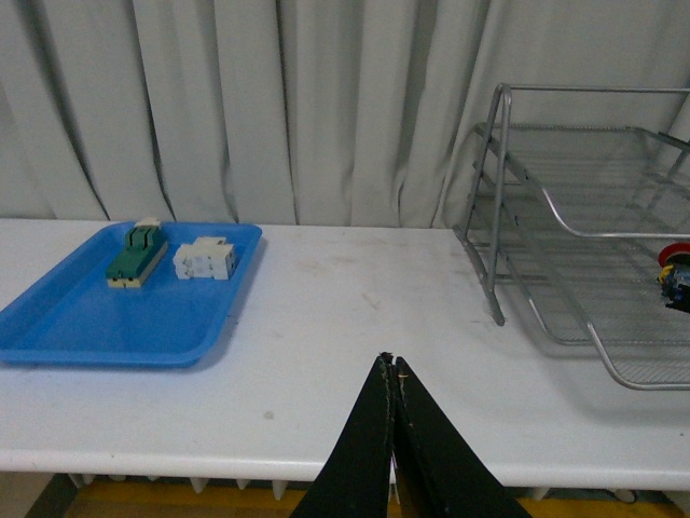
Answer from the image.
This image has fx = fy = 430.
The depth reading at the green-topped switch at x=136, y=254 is 61.7 cm.
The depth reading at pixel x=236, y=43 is 59.1 cm.
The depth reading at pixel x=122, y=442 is 38.4 cm.
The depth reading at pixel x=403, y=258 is 68.3 cm.
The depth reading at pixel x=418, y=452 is 7.0 cm.
